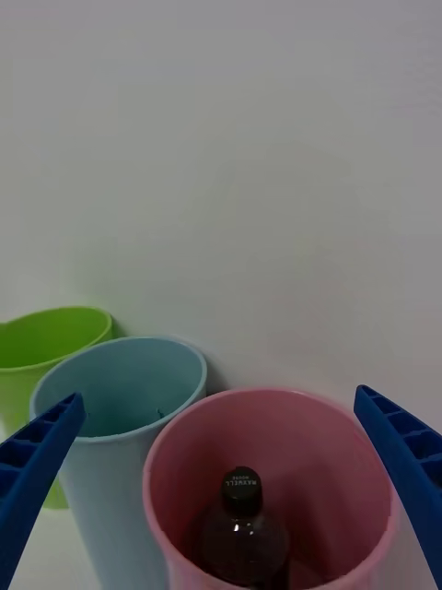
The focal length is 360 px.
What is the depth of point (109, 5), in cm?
31.9
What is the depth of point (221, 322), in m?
0.361
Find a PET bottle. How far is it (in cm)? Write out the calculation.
Position in the image: (241, 529)
Edges: (209, 509), (287, 552)
Size in pixels = sqrt((287 - 209)^2 + (552 - 509)^2) = 89 px
Actual size: about 6.2 cm
Distance = focal length * actual size / size in pixels = 360 * 6.2 / 89 = 25.1 cm
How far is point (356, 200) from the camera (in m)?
0.238
